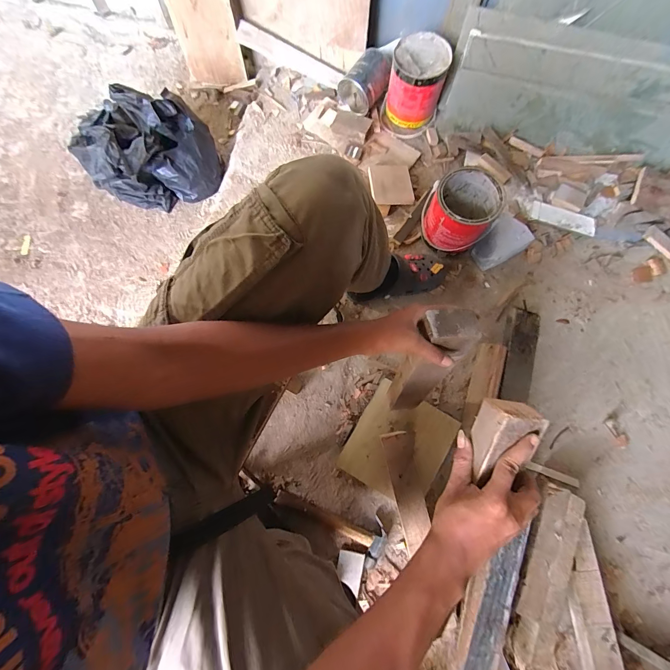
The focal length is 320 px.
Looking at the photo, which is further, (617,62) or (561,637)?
(617,62)

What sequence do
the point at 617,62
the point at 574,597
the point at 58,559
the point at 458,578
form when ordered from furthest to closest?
1. the point at 617,62
2. the point at 574,597
3. the point at 458,578
4. the point at 58,559

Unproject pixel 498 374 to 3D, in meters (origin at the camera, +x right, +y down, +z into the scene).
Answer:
(0.372, 0.089, 0.724)

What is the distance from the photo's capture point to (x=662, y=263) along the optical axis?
2.835ft

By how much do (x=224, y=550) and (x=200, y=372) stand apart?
23.4 cm

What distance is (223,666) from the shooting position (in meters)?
0.318

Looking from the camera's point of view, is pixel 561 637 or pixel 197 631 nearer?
pixel 197 631

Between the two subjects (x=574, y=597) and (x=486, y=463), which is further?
(x=574, y=597)

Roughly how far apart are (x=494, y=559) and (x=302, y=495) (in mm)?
390

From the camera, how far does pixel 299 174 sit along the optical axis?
326 millimetres

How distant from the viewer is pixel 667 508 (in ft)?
2.311

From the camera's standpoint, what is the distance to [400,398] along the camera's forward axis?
0.657 m

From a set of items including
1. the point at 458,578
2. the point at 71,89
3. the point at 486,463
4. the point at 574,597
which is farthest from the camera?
the point at 71,89

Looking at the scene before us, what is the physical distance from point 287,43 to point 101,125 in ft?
1.905

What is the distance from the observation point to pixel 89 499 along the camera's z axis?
230mm

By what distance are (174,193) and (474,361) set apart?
36.58 inches

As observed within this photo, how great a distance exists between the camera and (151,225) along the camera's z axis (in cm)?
91.1

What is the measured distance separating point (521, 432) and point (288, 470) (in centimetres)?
51.2

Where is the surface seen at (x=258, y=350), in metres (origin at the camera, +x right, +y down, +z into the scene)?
(-0.080, 0.016, 0.332)

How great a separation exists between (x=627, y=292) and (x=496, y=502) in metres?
0.845

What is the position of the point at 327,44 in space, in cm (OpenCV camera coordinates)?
(-2.2, -86.7, 95.2)

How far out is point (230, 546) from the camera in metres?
0.384

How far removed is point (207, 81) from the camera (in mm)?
1044
